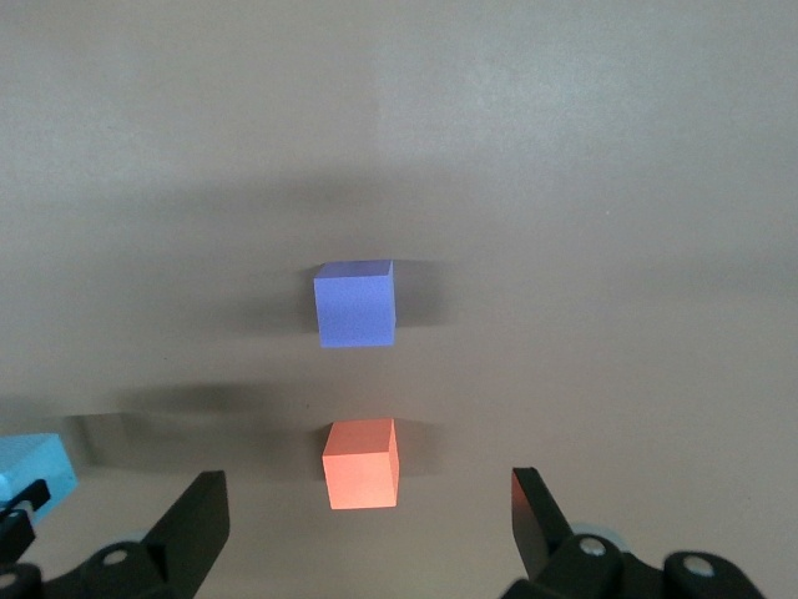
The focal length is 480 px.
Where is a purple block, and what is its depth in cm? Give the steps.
Pixel: (355, 303)
Endpoints: (315, 306), (394, 302)
Apparent span = √((394 - 315)² + (306 - 302)²) = 79 px
Real span ≈ 6.4 cm
Depth = focal length × real span / apparent span = 480 × 6.4 / 79 = 38.9 cm
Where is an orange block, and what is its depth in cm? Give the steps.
Pixel: (360, 464)
Endpoints: (358, 421), (363, 508)
Apparent span = √((363 - 358)² + (508 - 421)²) = 87 px
Real span ≈ 8.1 cm
Depth = focal length × real span / apparent span = 480 × 8.1 / 87 = 44.7 cm
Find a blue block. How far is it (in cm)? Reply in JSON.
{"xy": [31, 469], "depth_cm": 41.2}
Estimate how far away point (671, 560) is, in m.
0.098
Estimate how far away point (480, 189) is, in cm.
41.4
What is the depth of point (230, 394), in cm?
49.0
